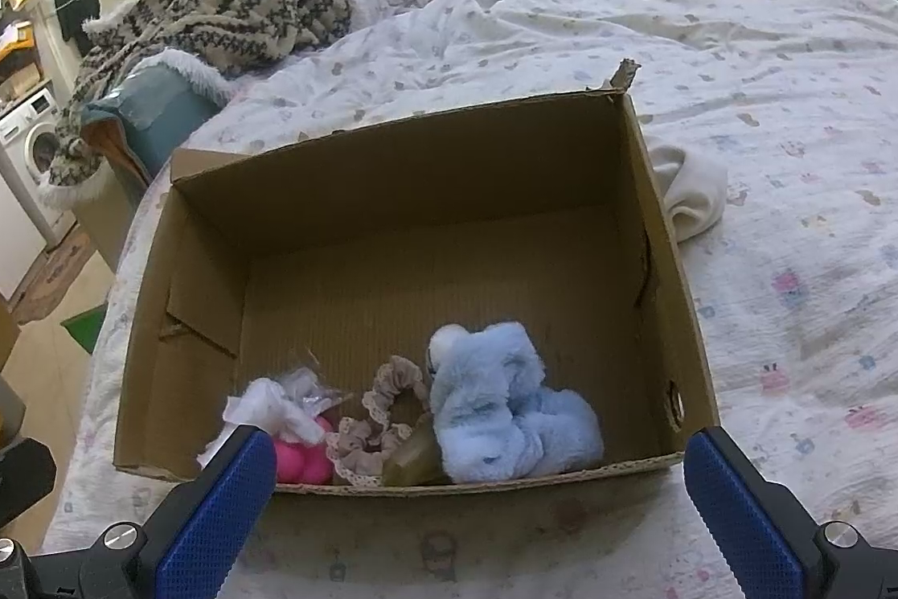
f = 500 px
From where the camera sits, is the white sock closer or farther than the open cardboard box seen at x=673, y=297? farther
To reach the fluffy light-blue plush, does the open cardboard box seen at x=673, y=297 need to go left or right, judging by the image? left
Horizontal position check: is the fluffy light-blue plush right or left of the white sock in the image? left
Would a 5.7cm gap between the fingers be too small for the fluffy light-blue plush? yes
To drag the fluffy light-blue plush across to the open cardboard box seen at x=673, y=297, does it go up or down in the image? up
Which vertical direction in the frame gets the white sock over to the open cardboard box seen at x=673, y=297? down
